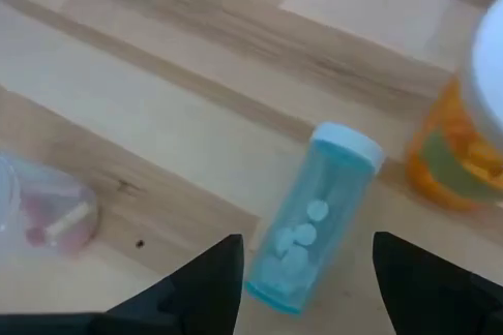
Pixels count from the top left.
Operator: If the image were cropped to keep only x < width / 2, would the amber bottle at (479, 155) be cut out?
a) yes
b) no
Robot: a
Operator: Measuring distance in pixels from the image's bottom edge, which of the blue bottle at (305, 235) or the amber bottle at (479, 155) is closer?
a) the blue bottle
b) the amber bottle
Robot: a
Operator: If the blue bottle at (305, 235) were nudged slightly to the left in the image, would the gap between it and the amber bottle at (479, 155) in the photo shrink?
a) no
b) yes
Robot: a
